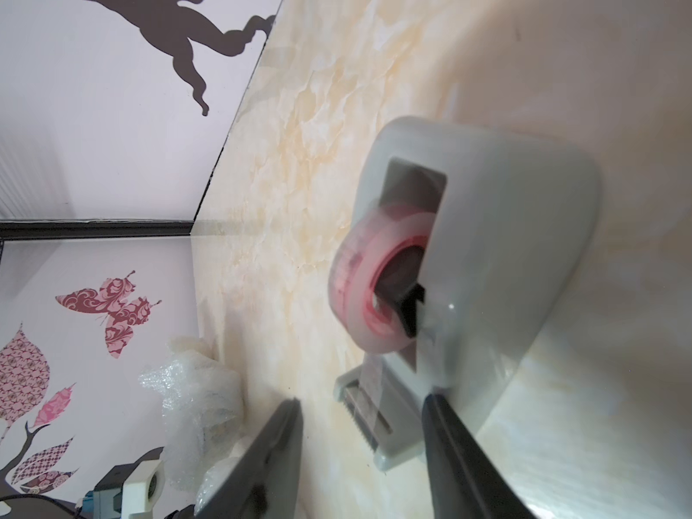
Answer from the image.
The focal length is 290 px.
Operator: What is the distance between the camera and pixel column 255, row 244?
Robot: 362mm.
Operator: closer to camera: pixel column 335, row 442 or pixel column 267, row 98?
Robot: Pixel column 335, row 442.
Operator: Is it the case that pixel column 537, row 473 is closer to the camera than pixel column 181, row 209?
Robot: Yes.
